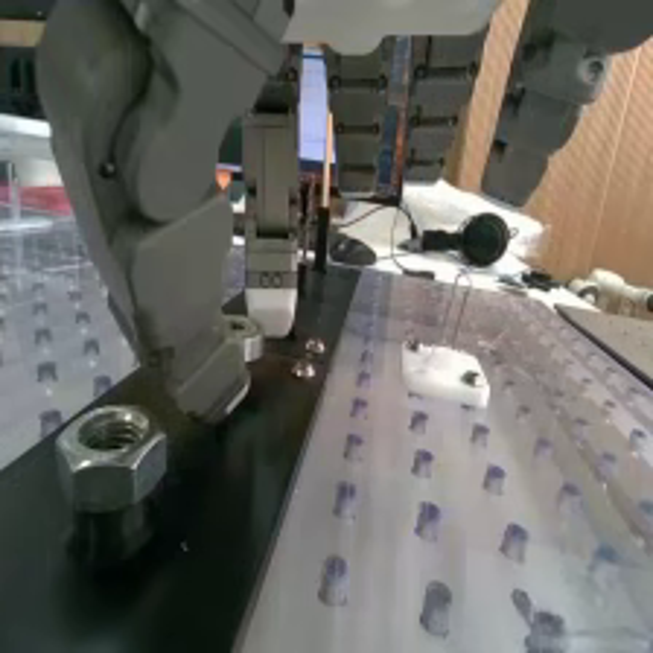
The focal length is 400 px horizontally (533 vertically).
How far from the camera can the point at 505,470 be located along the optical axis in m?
0.14

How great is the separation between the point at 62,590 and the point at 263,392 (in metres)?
0.08

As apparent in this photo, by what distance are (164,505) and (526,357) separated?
217 millimetres

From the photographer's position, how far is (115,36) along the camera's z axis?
59 mm

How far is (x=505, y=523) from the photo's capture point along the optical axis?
116 millimetres

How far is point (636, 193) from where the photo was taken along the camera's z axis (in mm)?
2300

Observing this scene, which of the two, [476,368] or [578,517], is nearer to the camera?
[578,517]

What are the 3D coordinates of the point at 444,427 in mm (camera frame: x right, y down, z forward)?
(45, 31, 158)

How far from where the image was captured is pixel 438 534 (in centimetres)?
10.8

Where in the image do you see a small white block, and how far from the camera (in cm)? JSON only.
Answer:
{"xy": [444, 374], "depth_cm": 18.1}

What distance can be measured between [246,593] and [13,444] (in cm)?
8.7

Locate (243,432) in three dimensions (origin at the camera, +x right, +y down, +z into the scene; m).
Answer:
(-0.027, 0.025, 0.125)

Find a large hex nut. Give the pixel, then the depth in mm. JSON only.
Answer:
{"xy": [115, 453], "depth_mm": 77}

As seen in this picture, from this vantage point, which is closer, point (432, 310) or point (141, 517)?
point (141, 517)

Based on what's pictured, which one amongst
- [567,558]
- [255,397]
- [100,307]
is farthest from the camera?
[100,307]

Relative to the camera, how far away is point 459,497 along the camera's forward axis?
0.405 ft

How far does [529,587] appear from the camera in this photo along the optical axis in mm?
98

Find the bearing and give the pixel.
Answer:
(246, 336)

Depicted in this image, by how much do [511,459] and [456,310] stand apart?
17.7 cm

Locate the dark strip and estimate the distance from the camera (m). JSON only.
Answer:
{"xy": [220, 497], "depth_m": 0.101}

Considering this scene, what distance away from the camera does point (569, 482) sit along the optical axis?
0.14m
